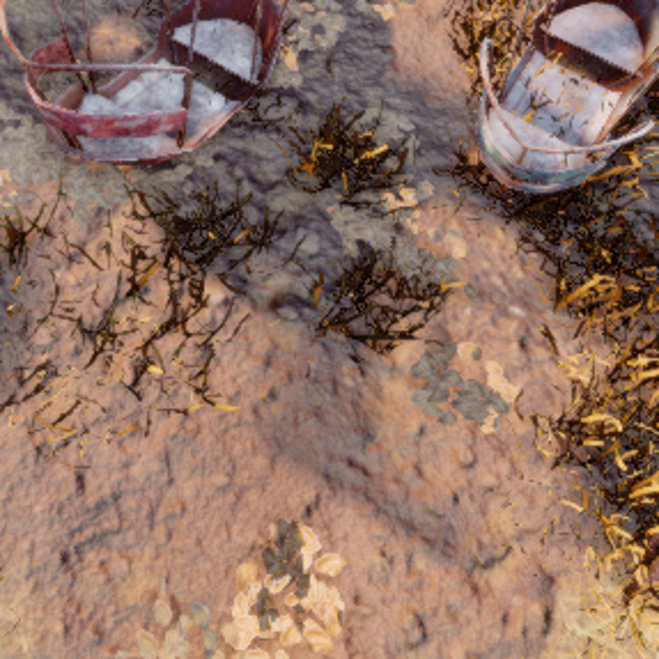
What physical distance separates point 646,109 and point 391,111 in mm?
2219

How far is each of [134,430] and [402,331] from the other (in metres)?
1.87

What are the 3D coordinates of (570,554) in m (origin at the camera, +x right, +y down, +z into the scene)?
(1.39, 1.24, 4.55)

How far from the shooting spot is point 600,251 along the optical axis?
520cm

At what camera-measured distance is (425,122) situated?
6.02 metres

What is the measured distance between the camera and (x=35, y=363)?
4.63m

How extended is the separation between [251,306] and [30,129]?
2.18 metres

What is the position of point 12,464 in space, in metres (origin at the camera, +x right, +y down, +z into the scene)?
(-1.81, 0.72, 4.38)

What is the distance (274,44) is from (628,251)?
301 centimetres

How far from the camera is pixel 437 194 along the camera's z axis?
18.9 ft

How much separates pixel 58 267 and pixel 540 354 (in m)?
3.32

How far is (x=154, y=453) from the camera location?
4.68 m

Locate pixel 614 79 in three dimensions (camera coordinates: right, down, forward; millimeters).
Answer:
(2365, -2101, 5835)

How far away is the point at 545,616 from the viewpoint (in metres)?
4.40

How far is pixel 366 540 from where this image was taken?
446 cm

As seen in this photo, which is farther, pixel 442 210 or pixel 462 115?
pixel 462 115

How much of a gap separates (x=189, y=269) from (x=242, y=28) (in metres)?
2.14

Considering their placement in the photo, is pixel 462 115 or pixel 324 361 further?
pixel 462 115

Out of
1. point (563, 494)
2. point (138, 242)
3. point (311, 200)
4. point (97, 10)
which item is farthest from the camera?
point (97, 10)

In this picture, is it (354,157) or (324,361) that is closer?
(324,361)

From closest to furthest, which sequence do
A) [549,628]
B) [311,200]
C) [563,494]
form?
[549,628], [563,494], [311,200]

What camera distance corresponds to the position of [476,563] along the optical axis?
4527 millimetres

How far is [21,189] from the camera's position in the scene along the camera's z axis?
509cm
